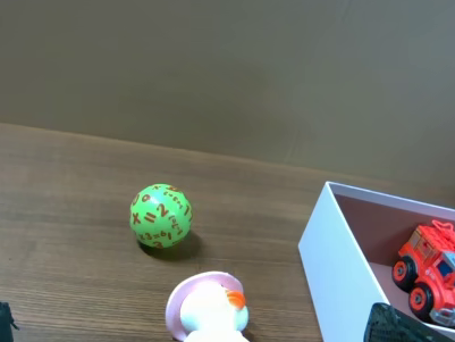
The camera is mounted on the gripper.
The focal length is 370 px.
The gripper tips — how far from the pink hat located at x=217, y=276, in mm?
205 mm

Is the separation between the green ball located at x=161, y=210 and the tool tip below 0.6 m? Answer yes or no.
yes

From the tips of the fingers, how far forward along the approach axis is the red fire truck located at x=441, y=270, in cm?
21.4 cm

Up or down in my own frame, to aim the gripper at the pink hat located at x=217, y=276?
down

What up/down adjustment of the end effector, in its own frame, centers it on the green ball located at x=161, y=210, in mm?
down 100 mm

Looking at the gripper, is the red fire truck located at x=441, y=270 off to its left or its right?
right

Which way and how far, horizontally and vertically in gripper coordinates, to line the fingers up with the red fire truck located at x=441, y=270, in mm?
right 242 mm and down 154 mm

